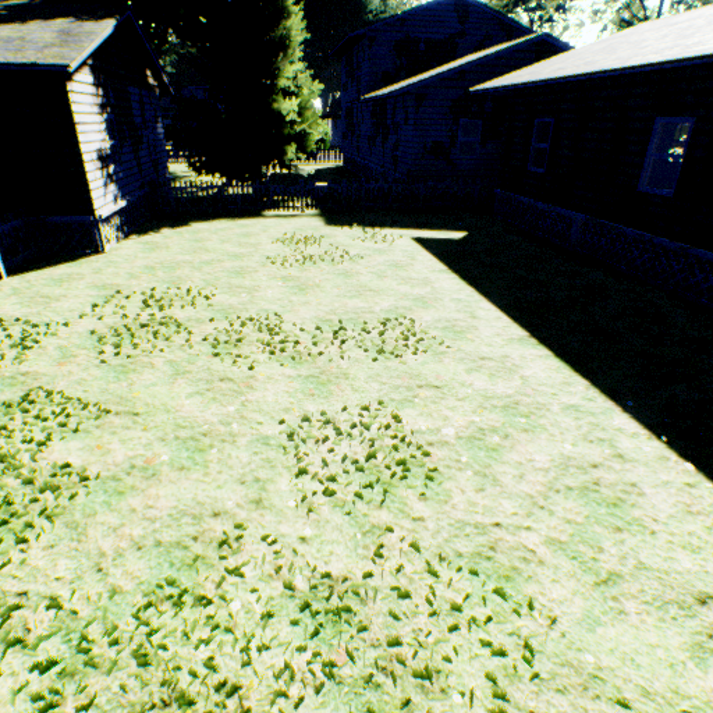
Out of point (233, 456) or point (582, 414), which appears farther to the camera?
point (582, 414)

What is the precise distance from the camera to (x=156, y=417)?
5670 millimetres

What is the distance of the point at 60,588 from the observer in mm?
3680

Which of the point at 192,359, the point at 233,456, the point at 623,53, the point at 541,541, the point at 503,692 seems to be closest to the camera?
the point at 503,692

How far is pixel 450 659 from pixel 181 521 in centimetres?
256

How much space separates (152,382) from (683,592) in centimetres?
632

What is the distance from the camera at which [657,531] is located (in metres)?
4.26

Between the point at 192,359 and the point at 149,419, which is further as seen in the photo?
the point at 192,359

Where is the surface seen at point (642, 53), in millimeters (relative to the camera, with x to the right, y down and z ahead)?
(6321, -6716, 9450)

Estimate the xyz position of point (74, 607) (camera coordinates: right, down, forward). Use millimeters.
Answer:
(-2132, 1881, 3489)

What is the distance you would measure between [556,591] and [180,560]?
3.11m

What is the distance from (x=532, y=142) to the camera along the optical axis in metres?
14.3

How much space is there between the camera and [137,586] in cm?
370

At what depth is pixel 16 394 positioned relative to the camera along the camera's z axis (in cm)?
606

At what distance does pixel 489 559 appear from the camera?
397cm

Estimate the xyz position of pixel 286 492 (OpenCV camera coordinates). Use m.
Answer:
(-0.72, 1.35, 4.60)

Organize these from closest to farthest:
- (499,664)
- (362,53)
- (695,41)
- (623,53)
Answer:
(499,664), (695,41), (623,53), (362,53)

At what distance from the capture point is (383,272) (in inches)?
434

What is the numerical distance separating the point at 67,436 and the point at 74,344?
2684 mm

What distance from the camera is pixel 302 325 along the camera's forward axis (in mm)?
8174

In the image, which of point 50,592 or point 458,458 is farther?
point 458,458

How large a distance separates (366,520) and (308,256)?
29.4 ft

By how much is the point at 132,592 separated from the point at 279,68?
19.9 m
